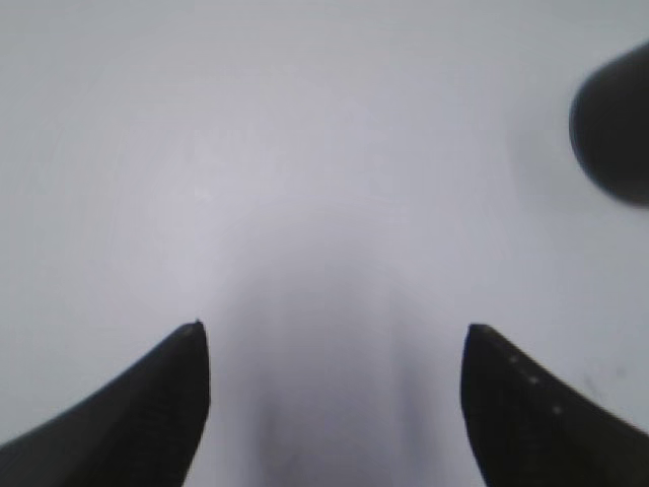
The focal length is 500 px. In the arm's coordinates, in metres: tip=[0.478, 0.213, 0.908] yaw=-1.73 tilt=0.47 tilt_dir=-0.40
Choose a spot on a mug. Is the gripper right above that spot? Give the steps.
Mug: at (613, 126)
Where the gripper would land: (298, 318)
Offset right in the picture ≈ 0.154 m
Offset up in the picture ≈ 0.100 m
Picture right, in the arm's axes = (cos(yaw), sin(yaw)) = (cos(-1.73), sin(-1.73)) = (-0.159, -0.987)
Picture up, in the arm's axes = (-sin(yaw), cos(yaw)) = (0.987, -0.159)
Move = offset right × picture right + offset up × picture up = 0.154 × (-0.159, -0.987) + 0.100 × (0.987, -0.159) = (0.074, -0.168) m
Target = tip + move = (0.478, 0.213) + (0.074, -0.168) = (0.552, 0.045) m
Length of the move = √(0.074² + (-0.168)²) = 0.184 m
Lined up (within 0.02 m)? 0.184 ≥ 0.02, so no
